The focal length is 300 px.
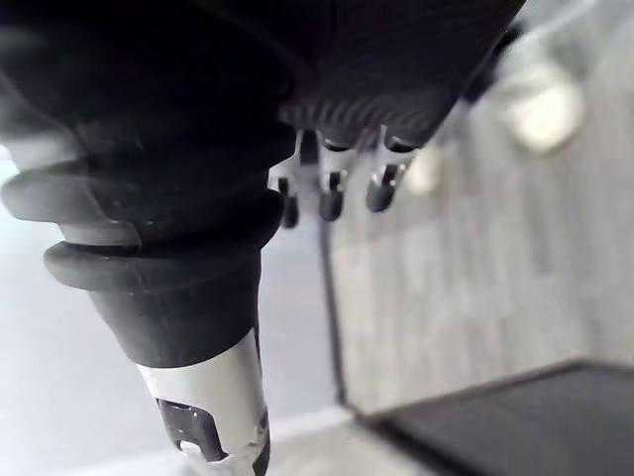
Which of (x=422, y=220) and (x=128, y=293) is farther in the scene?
(x=422, y=220)

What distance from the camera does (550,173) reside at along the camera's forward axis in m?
0.63

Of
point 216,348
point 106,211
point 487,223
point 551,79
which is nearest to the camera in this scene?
point 106,211

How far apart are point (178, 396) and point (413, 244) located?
95.0cm

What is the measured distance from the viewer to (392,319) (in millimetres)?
1070

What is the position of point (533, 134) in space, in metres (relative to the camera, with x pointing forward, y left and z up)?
(0.650, -0.486, 0.248)

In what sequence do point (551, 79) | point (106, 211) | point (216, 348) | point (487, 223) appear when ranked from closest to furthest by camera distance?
point (106, 211), point (216, 348), point (551, 79), point (487, 223)

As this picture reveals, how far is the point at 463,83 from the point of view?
7.5cm

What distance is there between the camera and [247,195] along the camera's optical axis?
0.06m

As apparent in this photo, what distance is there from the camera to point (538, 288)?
2.181ft

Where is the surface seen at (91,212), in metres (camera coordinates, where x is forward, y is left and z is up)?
(0.053, 0.038, 0.006)

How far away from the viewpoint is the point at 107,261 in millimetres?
61

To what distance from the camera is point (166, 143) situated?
0.05 metres

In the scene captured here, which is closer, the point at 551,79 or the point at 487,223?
the point at 551,79

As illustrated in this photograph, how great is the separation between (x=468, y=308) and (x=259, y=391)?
2.788ft

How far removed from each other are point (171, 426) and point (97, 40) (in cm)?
9.7

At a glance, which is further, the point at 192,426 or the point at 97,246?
the point at 192,426

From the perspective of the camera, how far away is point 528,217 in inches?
26.43

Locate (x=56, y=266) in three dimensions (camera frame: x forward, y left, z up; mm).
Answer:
(62, 52, -4)

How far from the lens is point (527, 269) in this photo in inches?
26.81

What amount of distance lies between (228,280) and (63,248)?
0.110 ft

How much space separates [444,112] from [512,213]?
2.483ft

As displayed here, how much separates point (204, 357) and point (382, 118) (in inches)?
3.14
